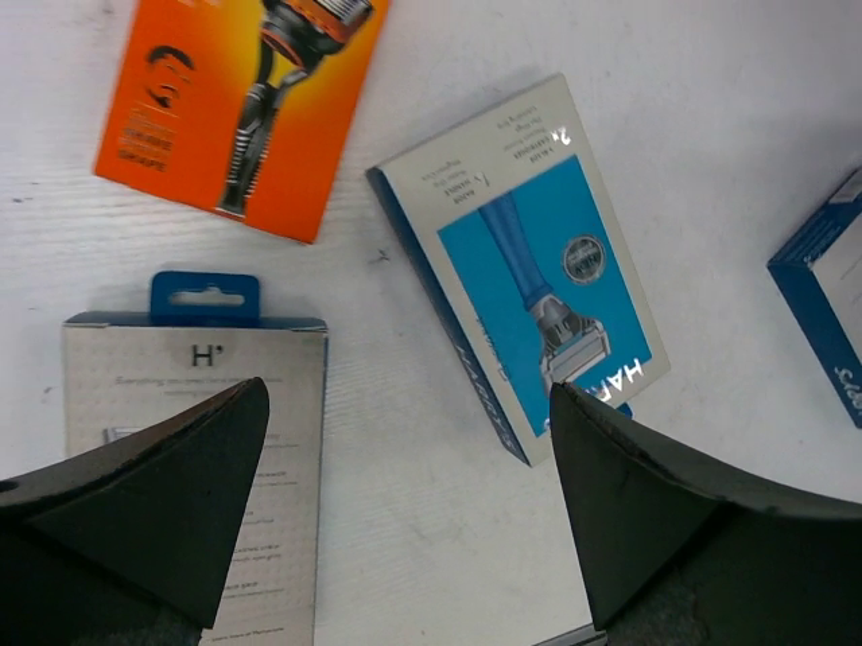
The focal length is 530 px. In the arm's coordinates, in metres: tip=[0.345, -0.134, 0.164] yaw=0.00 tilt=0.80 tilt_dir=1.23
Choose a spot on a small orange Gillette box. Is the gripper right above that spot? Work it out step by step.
Small orange Gillette box: at (237, 93)
Where the gripper would land: (334, 321)
Gap right in the picture ≈ -0.046 m
Gap up in the picture ≈ 0.109 m
Picture right, in the arm's axes = (cos(yaw), sin(yaw)) = (cos(0.00), sin(0.00)) = (1.000, 0.000)
Picture up, in the arm's axes = (-sin(yaw), cos(yaw)) = (0.000, 1.000)
Move = gap right × picture right + gap up × picture up = -0.046 × (1.000, 0.000) + 0.109 × (0.000, 1.000) = (-0.046, 0.109) m
New position = tip + move = (0.345, -0.134) + (-0.046, 0.109) = (0.299, -0.025) m
Length of the move = √((-0.046)² + 0.109²) = 0.118 m
Lined up (within 0.02 m)? 0.118 ≥ 0.02, so no
